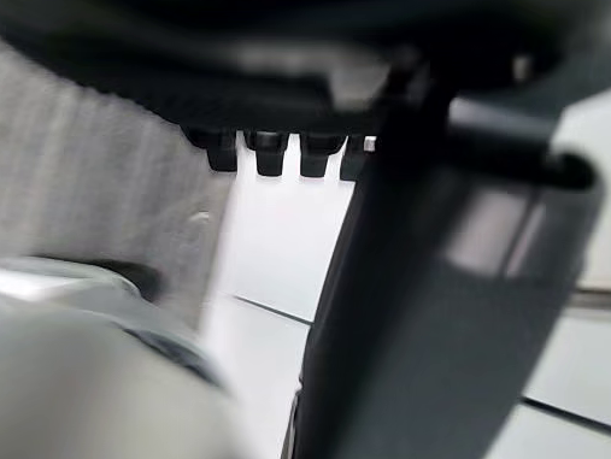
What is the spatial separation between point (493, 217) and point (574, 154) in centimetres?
1.8

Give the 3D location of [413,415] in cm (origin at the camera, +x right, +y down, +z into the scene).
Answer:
(1.5, 2.5, 4.9)

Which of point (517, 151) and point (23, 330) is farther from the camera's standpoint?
point (23, 330)

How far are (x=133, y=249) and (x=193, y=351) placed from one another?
0.46 m

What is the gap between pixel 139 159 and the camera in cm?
59.7

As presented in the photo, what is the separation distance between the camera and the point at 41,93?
0.55 m

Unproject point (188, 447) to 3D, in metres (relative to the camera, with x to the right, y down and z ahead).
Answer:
(-0.060, 0.111, 0.182)

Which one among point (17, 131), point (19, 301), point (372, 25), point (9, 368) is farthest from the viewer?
point (17, 131)

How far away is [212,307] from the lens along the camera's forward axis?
2.054 ft

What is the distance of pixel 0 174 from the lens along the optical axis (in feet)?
1.69

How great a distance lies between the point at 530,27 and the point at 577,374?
0.536 feet

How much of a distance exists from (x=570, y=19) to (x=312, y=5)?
29 mm

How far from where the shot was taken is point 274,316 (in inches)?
14.04

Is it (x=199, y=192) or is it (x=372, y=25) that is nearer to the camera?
(x=372, y=25)

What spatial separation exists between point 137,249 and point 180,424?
0.51 m

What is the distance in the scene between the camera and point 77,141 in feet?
1.84

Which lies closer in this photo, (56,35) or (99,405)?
(56,35)

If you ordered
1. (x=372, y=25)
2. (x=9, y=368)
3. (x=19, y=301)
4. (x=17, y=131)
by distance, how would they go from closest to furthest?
1. (x=372, y=25)
2. (x=9, y=368)
3. (x=19, y=301)
4. (x=17, y=131)

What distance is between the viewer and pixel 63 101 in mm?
556

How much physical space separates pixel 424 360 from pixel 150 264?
2.000 ft

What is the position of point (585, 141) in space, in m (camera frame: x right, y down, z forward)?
(0.122, -0.038, 0.163)

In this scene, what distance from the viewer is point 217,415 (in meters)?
0.15

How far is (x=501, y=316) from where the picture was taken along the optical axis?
46mm
